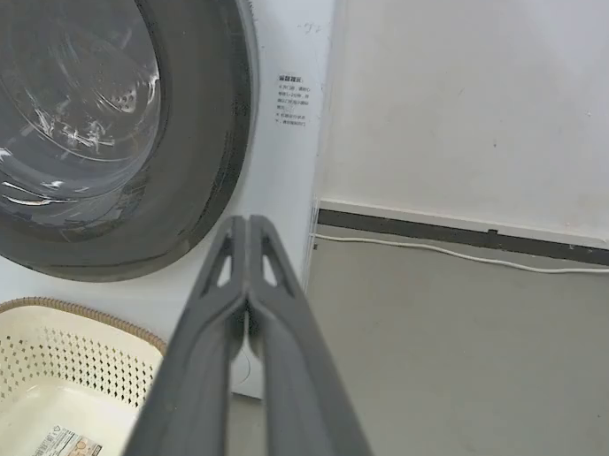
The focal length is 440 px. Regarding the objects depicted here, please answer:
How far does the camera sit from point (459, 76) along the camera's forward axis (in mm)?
888

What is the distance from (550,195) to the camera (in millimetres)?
996

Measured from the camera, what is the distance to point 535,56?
0.854 metres

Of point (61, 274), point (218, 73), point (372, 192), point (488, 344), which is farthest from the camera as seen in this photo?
point (372, 192)

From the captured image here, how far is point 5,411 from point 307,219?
0.530 m

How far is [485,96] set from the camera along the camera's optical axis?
0.904 metres

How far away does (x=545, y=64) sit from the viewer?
861mm

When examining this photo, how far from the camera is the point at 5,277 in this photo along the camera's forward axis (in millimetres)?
588

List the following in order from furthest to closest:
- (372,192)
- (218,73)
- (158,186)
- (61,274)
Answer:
(372,192) > (61,274) > (158,186) > (218,73)

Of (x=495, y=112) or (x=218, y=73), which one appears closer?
(x=218, y=73)

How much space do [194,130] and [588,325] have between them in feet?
2.801

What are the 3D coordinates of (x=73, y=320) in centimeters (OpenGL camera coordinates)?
(-32.8, -13.4, -58.2)

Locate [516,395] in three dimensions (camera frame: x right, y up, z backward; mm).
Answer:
(330, -264, -748)

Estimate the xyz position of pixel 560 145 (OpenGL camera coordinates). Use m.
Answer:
(0.509, 0.167, -0.938)

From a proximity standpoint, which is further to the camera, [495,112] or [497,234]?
[497,234]

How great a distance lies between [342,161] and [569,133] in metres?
0.446

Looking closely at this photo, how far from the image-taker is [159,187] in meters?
0.431

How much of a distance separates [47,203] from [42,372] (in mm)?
301

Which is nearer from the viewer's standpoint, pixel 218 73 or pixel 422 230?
pixel 218 73

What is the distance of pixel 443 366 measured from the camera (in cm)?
78.1

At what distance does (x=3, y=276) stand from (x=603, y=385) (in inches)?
37.92

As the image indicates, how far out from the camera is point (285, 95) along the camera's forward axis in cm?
39.9

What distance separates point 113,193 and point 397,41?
0.648 metres
